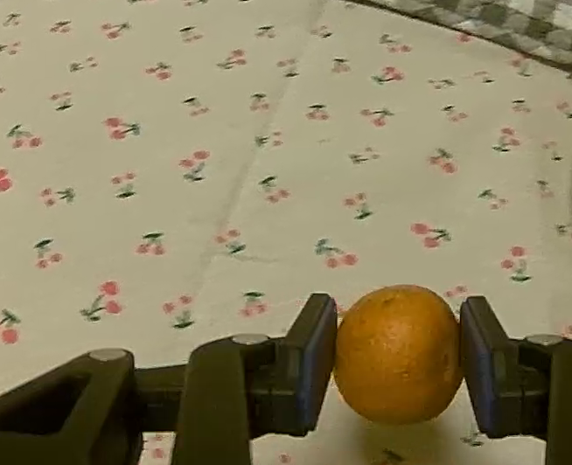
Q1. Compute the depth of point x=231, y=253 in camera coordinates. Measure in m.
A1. Approximately 0.271 m.

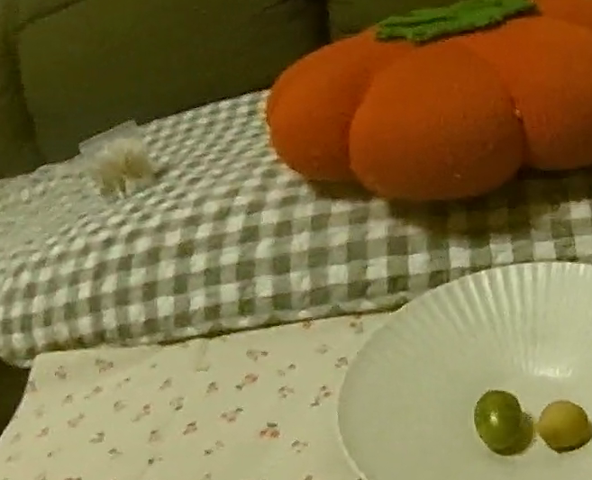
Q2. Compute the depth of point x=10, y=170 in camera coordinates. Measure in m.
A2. Approximately 1.203 m.

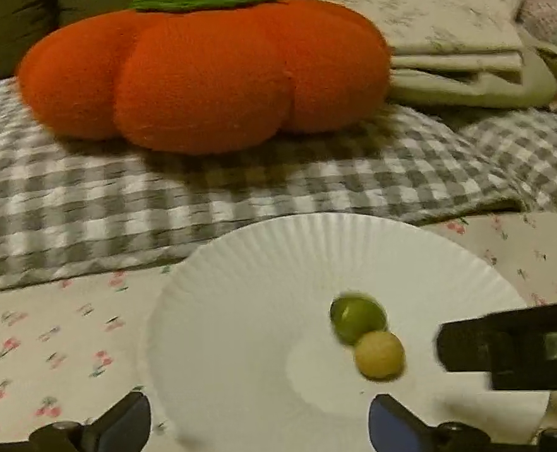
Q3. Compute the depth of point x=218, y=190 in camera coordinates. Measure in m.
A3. Approximately 0.354 m.

